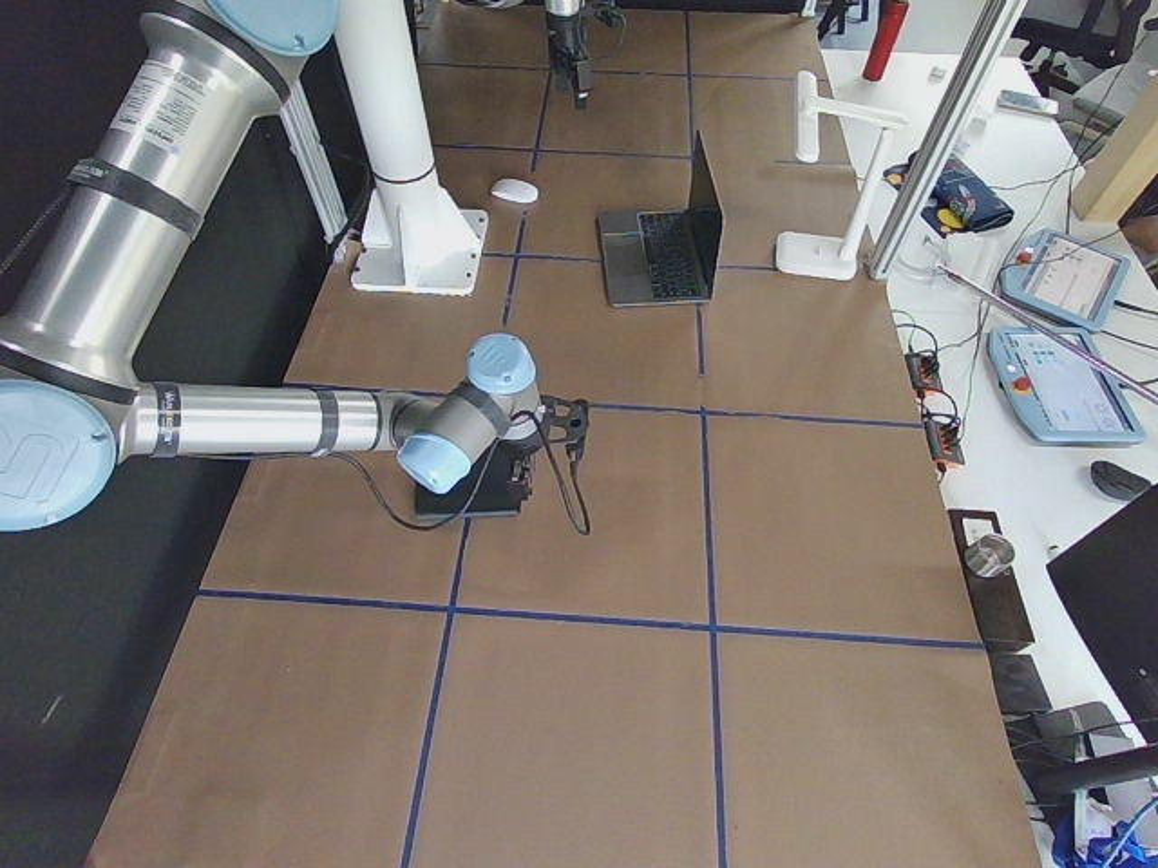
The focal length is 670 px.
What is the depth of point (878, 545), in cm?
108.6
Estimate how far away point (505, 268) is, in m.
1.455
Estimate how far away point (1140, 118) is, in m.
1.544
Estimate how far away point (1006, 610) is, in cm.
106.2
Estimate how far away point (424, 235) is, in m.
1.386
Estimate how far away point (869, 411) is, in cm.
123.8
